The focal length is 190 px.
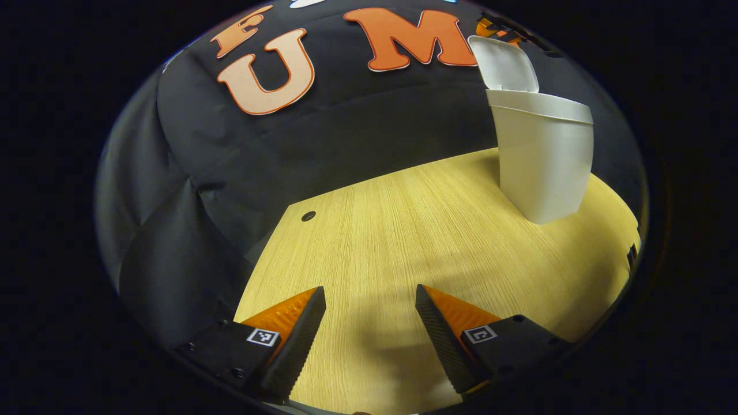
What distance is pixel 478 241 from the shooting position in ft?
0.845

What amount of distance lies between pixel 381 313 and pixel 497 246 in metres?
0.210

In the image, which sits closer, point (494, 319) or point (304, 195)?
point (494, 319)

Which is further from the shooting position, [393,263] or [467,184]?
[467,184]

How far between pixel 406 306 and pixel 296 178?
465 mm

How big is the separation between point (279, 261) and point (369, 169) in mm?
365

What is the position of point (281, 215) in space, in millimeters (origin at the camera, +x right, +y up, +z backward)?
(-292, -21, -562)

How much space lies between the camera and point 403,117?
0.407 metres

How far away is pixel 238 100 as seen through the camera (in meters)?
0.306

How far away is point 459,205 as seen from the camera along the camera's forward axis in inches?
13.43

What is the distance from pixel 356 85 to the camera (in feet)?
1.119

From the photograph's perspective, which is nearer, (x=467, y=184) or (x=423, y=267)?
(x=423, y=267)

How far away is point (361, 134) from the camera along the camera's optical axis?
17.01 inches

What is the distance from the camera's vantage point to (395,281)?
0.834 ft

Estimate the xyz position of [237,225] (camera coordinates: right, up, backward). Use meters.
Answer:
(-0.432, -0.060, -0.488)

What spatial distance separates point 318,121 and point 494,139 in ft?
1.733

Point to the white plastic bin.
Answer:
[545, 155]

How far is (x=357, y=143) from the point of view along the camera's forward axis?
17.66 inches
